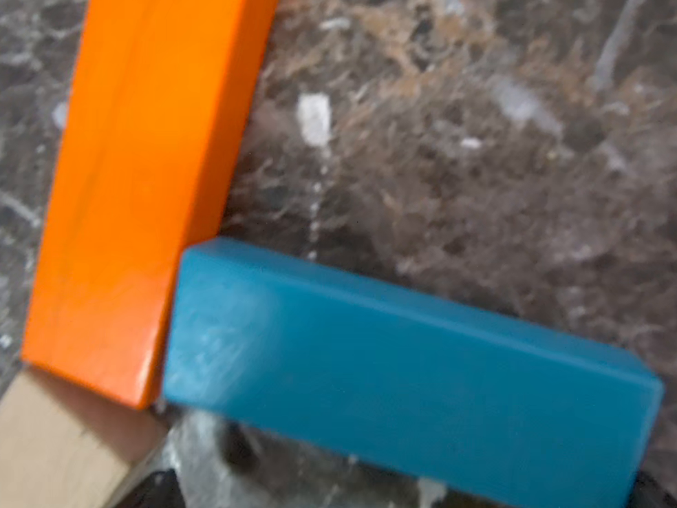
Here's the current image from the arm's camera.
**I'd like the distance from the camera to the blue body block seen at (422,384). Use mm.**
about 82 mm

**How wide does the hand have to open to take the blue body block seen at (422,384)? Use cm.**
about 3.0 cm

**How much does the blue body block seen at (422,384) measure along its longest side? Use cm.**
about 8.8 cm

